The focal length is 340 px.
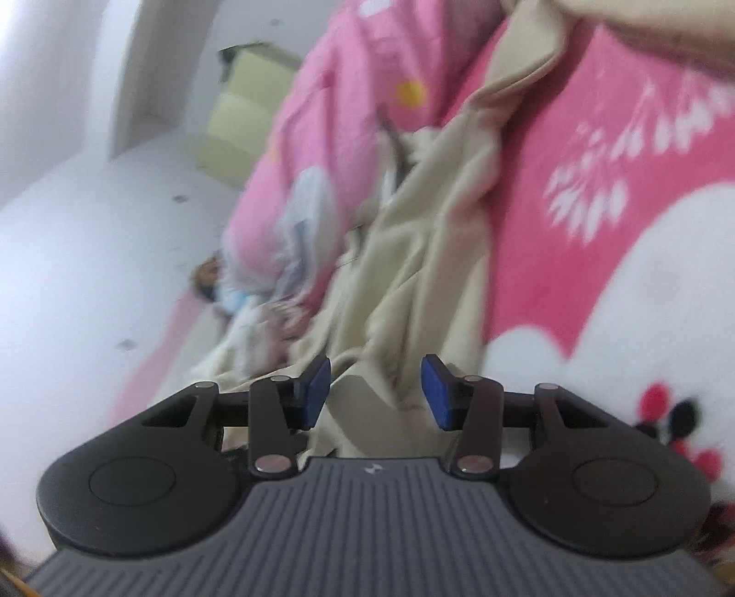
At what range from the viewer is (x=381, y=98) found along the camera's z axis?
51.1cm

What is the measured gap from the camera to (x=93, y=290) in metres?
1.44

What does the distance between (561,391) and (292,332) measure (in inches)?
28.55

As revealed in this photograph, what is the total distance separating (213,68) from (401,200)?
3.05 meters

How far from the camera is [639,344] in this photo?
81 mm

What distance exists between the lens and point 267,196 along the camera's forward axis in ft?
2.11

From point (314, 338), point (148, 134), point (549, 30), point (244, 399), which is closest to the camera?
point (244, 399)

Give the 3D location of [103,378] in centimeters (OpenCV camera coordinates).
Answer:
(-129.9, 45.1, 122.1)

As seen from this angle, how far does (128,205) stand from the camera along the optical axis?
1.91 metres

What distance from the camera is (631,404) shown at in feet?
0.25

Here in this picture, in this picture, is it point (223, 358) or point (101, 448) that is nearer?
point (101, 448)

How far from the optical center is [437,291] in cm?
18.1

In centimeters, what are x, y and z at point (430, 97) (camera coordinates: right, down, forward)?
(9.4, -31.7, 51.6)

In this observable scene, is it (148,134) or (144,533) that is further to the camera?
(148,134)

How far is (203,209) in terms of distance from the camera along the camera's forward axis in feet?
7.44

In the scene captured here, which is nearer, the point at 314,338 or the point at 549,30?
the point at 549,30

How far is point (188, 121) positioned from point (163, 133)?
0.26 meters

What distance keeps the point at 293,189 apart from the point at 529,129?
0.47m

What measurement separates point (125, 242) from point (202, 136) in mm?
1475

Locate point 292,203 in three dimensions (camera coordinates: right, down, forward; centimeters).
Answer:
(-15.0, -14.9, 60.5)

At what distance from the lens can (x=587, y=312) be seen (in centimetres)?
10.7

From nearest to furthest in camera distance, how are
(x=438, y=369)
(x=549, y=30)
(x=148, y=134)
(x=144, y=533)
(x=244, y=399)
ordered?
(x=144, y=533) → (x=244, y=399) → (x=438, y=369) → (x=549, y=30) → (x=148, y=134)

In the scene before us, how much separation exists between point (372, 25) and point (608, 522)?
0.72 m
